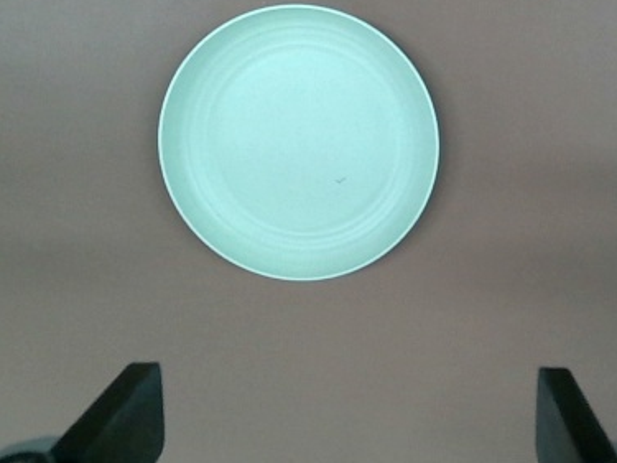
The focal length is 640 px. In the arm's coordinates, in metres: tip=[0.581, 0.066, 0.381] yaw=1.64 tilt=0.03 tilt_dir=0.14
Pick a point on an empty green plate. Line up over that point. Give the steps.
Empty green plate: pixel (298, 142)
Spot straight below the gripper: (379, 153)
Error right in the image: about -0.067 m
Error up in the image: about 0.010 m
Image right, in the arm's axes = (cos(yaw), sin(yaw)) = (cos(1.64), sin(1.64)) = (-0.069, 0.998)
Image up, in the arm's axes = (-sin(yaw), cos(yaw)) = (-0.998, -0.069)
Move = error right * image right + error up * image up = -0.067 * (-0.069, 0.998) + 0.010 * (-0.998, -0.069) = (-0.005, -0.068) m
New position = tip + move = (0.581, 0.066) + (-0.005, -0.068) = (0.576, -0.002) m
Length of the move = sqrt((-0.005)^2 + (-0.068)^2) = 0.068 m
Lined up before moving (within 0.02 m)? 0.068 >= 0.02, so no
